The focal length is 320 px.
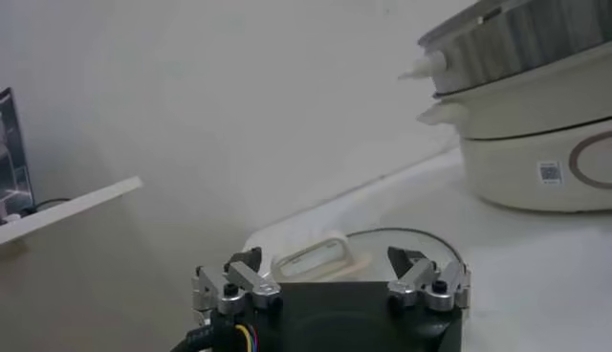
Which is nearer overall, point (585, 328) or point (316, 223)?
point (585, 328)

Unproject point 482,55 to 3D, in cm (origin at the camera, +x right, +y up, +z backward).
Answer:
(16.4, 11.7, -29.5)

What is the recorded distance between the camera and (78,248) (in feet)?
2.463

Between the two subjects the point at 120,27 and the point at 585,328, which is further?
the point at 120,27

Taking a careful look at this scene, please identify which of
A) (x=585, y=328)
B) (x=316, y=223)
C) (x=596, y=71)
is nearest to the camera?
(x=585, y=328)

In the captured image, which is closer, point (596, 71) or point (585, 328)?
point (585, 328)

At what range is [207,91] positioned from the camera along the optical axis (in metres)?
0.676

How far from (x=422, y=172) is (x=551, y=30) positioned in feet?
1.255

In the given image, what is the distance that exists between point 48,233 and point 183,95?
473 mm

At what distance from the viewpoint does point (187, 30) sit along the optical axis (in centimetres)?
65.1

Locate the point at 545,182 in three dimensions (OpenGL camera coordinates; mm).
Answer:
(224, -3, -294)

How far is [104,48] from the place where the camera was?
2.163 ft

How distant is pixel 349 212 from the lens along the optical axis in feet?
1.892

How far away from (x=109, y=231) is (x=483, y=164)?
789 millimetres

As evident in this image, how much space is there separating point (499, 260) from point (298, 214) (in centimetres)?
46.6

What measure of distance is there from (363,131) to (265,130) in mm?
216

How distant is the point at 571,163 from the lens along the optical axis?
27.6cm

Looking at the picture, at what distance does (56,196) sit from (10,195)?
0.378 ft

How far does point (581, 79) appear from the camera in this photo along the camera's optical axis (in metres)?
0.254

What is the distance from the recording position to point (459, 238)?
350mm

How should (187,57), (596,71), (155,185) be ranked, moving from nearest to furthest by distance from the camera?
(596,71)
(187,57)
(155,185)

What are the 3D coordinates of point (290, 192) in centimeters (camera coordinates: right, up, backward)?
(-4.3, -3.1, -71.6)

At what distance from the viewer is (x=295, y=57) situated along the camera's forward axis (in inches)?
26.00
